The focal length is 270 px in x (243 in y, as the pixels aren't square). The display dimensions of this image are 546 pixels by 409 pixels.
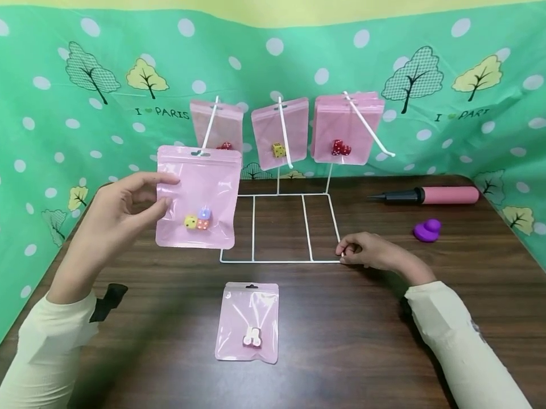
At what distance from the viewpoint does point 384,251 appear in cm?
45.4

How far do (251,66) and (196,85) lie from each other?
4.45 inches

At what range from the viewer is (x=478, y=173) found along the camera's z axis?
0.70m

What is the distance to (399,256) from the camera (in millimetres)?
444

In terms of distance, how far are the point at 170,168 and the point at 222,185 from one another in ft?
0.23

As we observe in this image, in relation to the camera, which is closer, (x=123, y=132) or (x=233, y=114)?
(x=233, y=114)

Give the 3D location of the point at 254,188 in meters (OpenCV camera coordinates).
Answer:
(-0.050, -0.049, 0.711)

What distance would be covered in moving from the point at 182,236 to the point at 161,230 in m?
0.03

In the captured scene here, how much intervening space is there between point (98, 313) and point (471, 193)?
0.74 m

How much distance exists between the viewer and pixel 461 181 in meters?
0.71

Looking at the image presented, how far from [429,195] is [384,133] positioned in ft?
0.62

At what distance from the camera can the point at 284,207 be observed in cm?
66.1

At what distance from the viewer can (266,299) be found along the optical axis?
0.49 metres

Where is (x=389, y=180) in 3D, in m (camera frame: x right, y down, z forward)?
(0.303, -0.069, 0.723)

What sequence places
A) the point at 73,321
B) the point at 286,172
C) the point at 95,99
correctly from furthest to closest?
the point at 286,172 → the point at 95,99 → the point at 73,321

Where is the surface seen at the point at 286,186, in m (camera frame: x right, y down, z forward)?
(0.035, -0.054, 0.715)

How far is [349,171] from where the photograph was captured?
0.70 metres

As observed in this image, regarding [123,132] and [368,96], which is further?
[123,132]

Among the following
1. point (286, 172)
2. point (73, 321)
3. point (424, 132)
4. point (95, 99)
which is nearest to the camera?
point (73, 321)

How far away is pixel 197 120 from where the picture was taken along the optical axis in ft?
1.57

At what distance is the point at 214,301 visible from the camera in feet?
1.59

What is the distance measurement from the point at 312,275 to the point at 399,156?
358 millimetres

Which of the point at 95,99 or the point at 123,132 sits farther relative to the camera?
the point at 123,132
